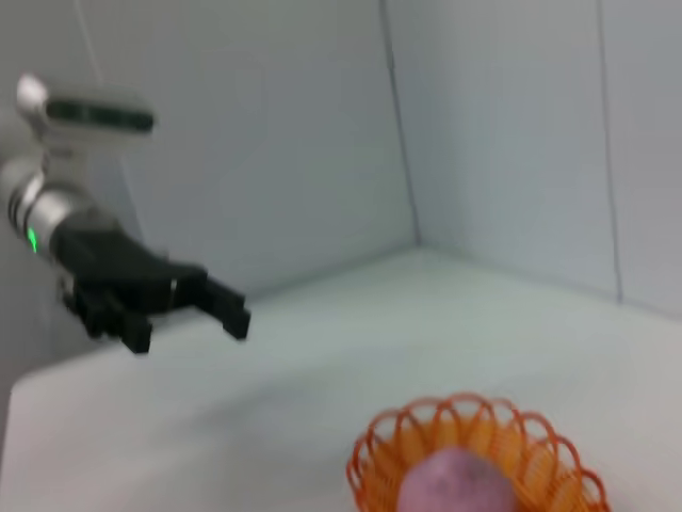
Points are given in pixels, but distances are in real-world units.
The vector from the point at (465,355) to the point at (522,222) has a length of 9.0in.
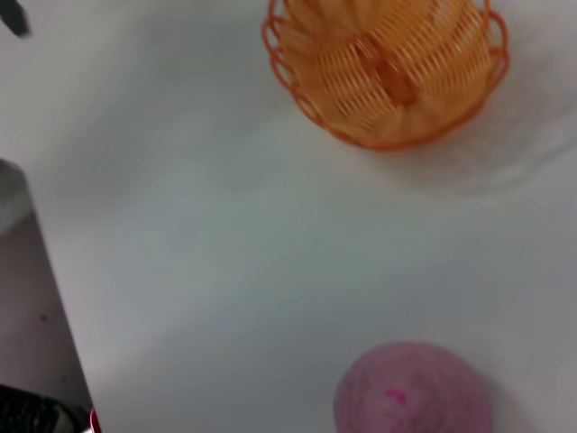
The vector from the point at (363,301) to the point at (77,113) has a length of 12.6in.
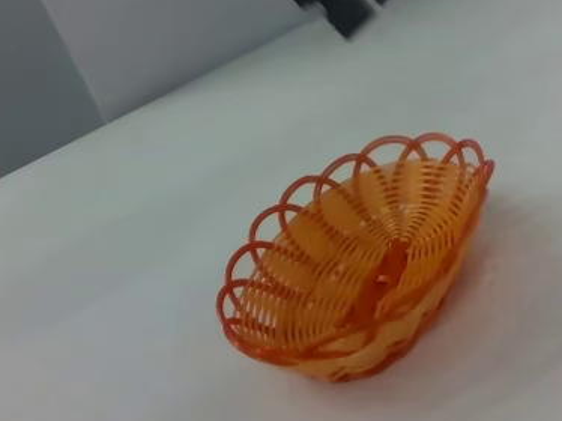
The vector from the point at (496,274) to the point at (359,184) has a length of 3.9in.
